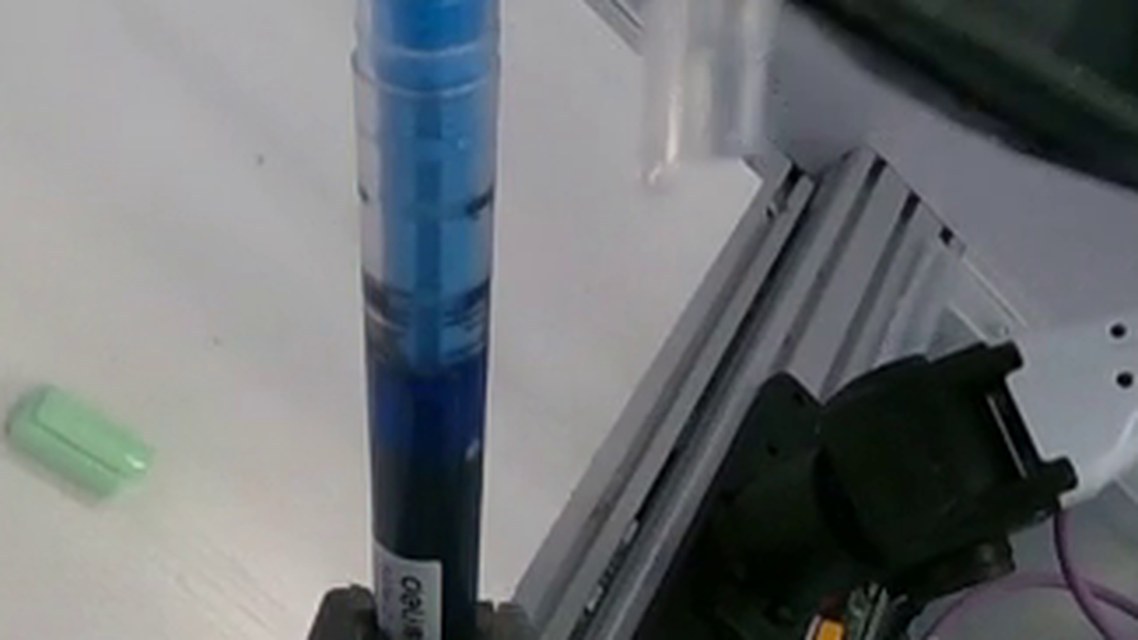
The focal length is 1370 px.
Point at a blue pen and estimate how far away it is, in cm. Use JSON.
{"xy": [425, 64], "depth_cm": 8.6}
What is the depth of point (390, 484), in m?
0.112
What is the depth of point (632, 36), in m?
0.730
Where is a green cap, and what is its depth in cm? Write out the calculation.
Pixel: (64, 431)
Endpoints: (19, 406), (138, 480)
Size in pixels = √((138 − 19)² + (480 − 406)²) = 140 px
Physical size ≈ 4.5 cm
Distance from the camera = focal length × physical size ÷ size in pixels = 1370 × 4.5 ÷ 140 = 44.0 cm
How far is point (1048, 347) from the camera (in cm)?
48.6
